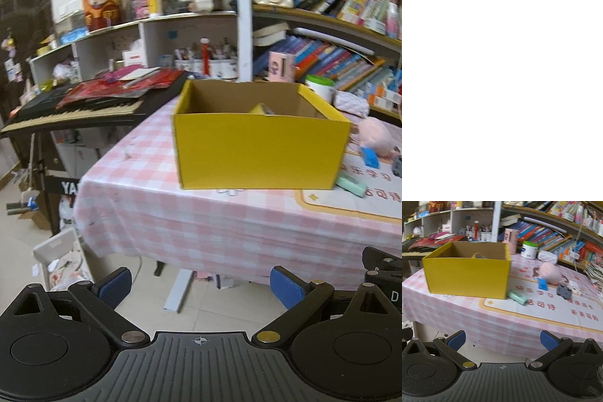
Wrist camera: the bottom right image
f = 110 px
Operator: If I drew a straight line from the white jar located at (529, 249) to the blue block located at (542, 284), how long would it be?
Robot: Roughly 12.9 inches.
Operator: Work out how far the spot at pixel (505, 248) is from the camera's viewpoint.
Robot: Roughly 16.6 inches.
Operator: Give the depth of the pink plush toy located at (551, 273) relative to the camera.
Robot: Roughly 15.6 inches.
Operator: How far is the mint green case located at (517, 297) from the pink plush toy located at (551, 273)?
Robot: Roughly 7.2 inches.
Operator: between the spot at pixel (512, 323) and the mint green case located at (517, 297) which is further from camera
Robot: The mint green case located at (517, 297).
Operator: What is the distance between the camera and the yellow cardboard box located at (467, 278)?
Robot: Roughly 11.2 inches.
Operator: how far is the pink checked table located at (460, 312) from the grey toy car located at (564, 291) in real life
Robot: Roughly 14.0 inches.
